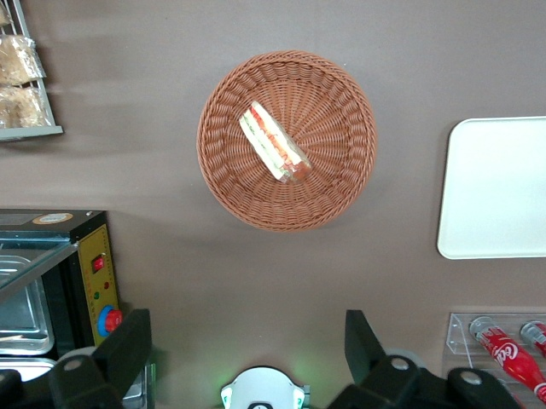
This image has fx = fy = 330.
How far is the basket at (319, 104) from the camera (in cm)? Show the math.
Real span ≈ 29.0 cm
Edges: (286, 51), (286, 231)
Apparent span = 231 - 51 = 180 px
Distance from the camera = focal length * real span / apparent span = 330 * 29.0 / 180 = 53.2 cm
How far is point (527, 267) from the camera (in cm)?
65.1
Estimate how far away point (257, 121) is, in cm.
52.0
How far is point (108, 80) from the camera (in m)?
0.57
